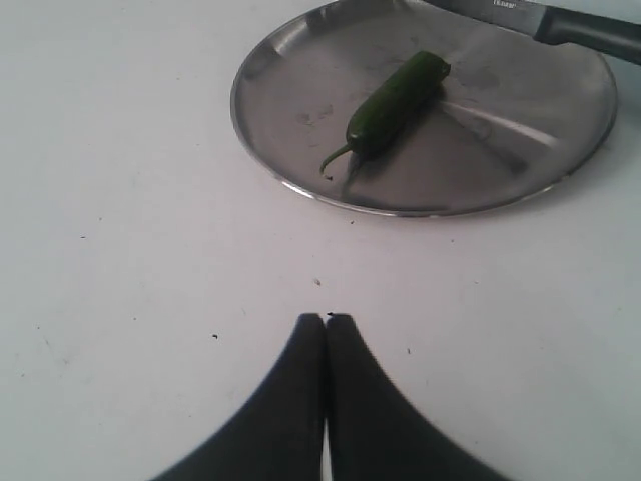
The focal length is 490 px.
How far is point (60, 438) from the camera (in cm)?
22.1
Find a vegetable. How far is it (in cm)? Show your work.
Location: (382, 115)
Edges: (364, 101), (398, 131)
Size in the image = √((398 − 364)² + (131 − 101)²) = 45 px
Real size ≈ 3.0 cm
Depth = focal length × real size ÷ size in the image = 490 × 3.0 ÷ 45 = 32.7 cm
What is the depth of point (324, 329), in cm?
10.6
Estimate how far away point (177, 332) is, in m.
0.253
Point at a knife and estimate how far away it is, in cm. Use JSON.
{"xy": [553, 25], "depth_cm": 32.0}
